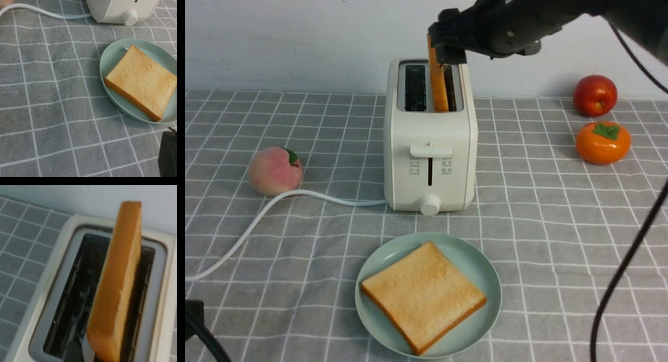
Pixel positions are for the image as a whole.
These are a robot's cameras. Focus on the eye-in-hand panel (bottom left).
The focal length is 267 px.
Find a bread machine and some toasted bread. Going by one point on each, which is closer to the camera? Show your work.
Bread machine: pixel (37, 350), depth ≈ 22.6 cm
Toasted bread: pixel (117, 282), depth ≈ 18.9 cm
Compare the depths: 18.9 < 22.6
Closer: toasted bread
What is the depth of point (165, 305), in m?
0.24
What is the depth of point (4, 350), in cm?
40.2
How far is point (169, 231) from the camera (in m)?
0.47
